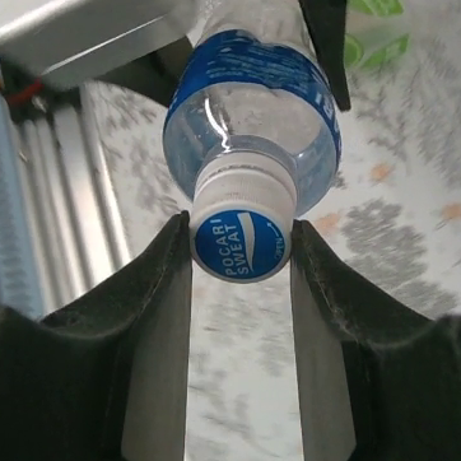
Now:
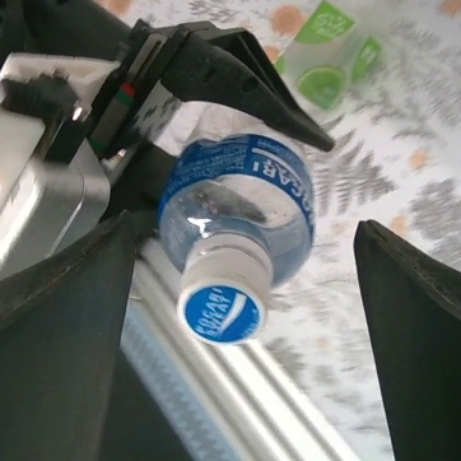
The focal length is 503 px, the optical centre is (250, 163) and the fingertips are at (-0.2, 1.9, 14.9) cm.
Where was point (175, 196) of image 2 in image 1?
[217, 85]
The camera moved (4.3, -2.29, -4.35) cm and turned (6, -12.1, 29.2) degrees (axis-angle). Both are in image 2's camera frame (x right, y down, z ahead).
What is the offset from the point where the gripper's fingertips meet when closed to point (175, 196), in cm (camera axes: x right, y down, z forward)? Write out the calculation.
Same point in image 1: (217, 85)
Lens distortion: small
With the camera's turn undone = (217, 85) rotated by (-6, 12.1, -29.2) degrees = (298, 135)
Shift in x = 298 - 175 = 123 px
Pixels from centre = 298 - 250 = 48 px
Depth = (focal length * move right - pixels from centre * move ahead) / shift = (503 * 4.3 - 48 * (-4.35)) / 123 = (2162.9 - (-208.8)) / 123 = 2371.7 / 123 = 19.3 cm
Right of the camera = (x - centre x) * depth / focal length = (175 - 250) * 19.3 / 503 = -2.9 cm
Down from the camera = (y - centre y) * depth / focal length = (196 - 163) * 19.3 / 503 = 1.3 cm
Offset = (right, down, depth) - fingertips = (-2.9, 1.3, 19.3) - (-0.2, 1.9, 14.9) = (-2.7, -0.6, 4.4) cm
Between the fingers? no
